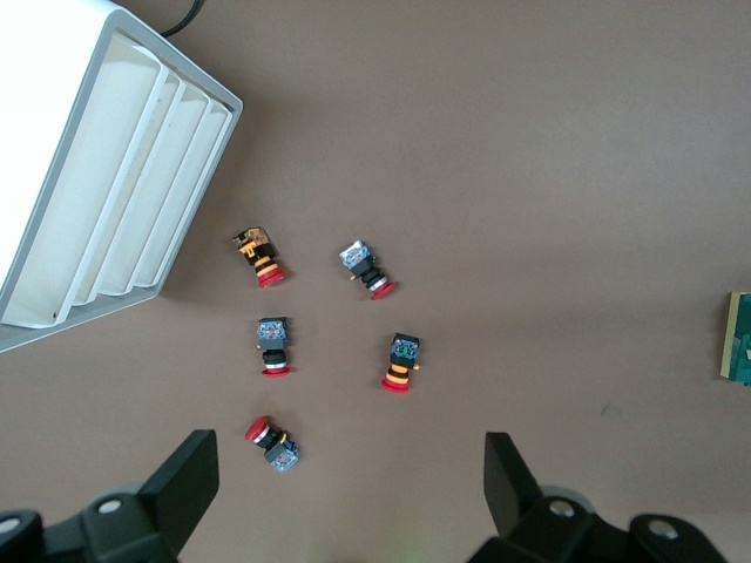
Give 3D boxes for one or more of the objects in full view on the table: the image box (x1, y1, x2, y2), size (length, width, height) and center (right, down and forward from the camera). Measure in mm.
- small toy figure: [232, 226, 285, 287], [78, 38, 22], [-152, -33, 610] mm
- small toy figure: [339, 240, 395, 300], [79, 37, 21], [-12, -14, 611] mm
- small toy figure: [257, 317, 290, 378], [82, 38, 21], [-139, 90, 628] mm

